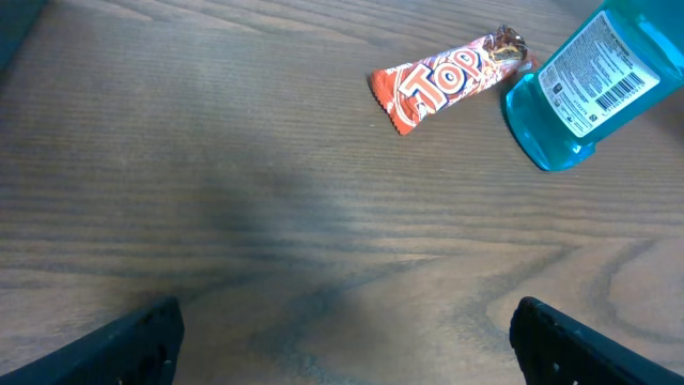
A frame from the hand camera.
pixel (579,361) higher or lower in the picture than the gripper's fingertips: lower
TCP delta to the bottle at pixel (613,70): 6.4 in to the right, then 1.9 in up, then 5.8 in forward
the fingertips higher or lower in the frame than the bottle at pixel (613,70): lower
